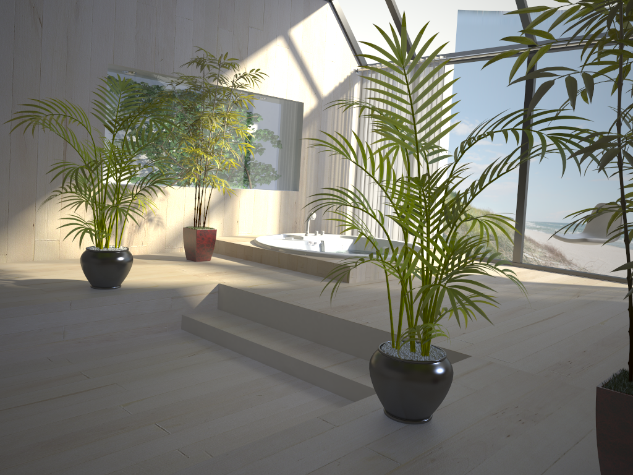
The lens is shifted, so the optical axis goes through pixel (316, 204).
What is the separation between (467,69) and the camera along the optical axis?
14.8 metres

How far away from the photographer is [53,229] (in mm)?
4169

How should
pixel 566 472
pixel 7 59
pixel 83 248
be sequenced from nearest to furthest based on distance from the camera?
1. pixel 566 472
2. pixel 7 59
3. pixel 83 248

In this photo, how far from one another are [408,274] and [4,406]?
1.75m

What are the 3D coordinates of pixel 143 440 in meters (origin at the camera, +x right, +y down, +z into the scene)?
(-0.63, 0.86, 1.99)

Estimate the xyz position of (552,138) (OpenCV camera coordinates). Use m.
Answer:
(0.60, -0.17, 1.38)

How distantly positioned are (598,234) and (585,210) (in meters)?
3.51

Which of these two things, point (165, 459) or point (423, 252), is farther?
point (165, 459)

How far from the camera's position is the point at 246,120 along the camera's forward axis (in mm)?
5482

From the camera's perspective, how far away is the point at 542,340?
2.68 metres

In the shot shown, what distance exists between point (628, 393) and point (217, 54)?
4.58 metres

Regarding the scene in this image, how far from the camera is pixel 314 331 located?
3.01 m

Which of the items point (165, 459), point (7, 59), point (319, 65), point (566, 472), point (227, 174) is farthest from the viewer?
point (319, 65)

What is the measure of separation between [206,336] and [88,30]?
2.61m

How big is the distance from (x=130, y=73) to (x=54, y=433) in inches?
128

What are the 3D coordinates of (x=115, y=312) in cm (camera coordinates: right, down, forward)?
(-115, 61, 312)

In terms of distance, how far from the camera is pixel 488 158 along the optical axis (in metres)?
14.8

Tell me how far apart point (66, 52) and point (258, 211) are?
7.61 feet

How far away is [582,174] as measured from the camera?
14.2 m

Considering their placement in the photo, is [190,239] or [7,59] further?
[190,239]

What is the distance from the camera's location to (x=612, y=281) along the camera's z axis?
470 centimetres

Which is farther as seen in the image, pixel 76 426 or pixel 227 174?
pixel 227 174

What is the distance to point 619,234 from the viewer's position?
1.33m
